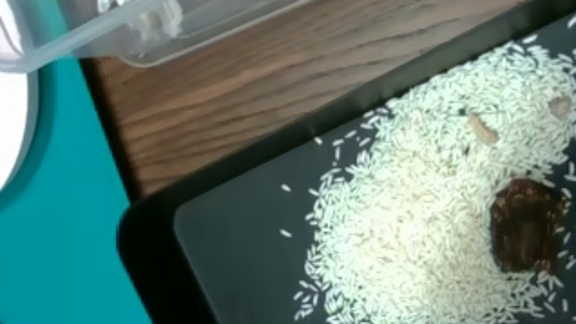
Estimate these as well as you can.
What's the camera depth reading for point [145, 60]?
Answer:
Roughly 32.2cm.
What's the camera depth reading for point [192, 200]?
Answer:
Roughly 32.7cm.
What's the camera depth reading for point [332, 216]?
Answer:
Roughly 30.3cm.
What's the camera depth reading for point [343, 33]?
Answer:
Roughly 29.3cm.
What's the camera depth reading for point [6, 209]?
Answer:
Roughly 37.4cm.
What's the camera depth reading for point [500, 104]?
Answer:
Roughly 26.9cm.
